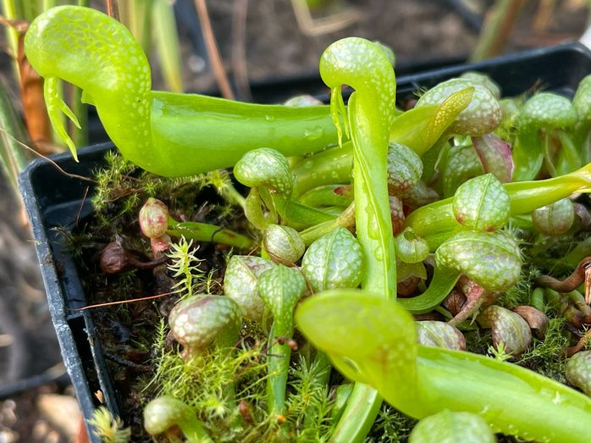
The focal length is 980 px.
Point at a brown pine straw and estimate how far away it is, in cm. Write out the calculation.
Location: (121, 301)
Edges: (69, 310), (173, 294)
Apparent size = sqrt((173 - 69)^2 + (310 - 294)^2) = 105 px
True size: about 1.9 cm
Distance = focal length * true size / apparent size = 980 * 1.9 / 105 = 17.7 cm
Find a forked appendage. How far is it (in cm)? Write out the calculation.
Location: (55, 115)
Edges: (47, 78), (76, 160)
Apparent size = sqrt((76 - 47)^2 + (160 - 78)^2) = 87 px
True size: about 1.5 cm
Distance = focal length * true size / apparent size = 980 * 1.5 / 87 = 16.9 cm
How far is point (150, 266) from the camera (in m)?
0.185
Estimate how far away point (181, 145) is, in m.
0.179
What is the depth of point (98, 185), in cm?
19.9
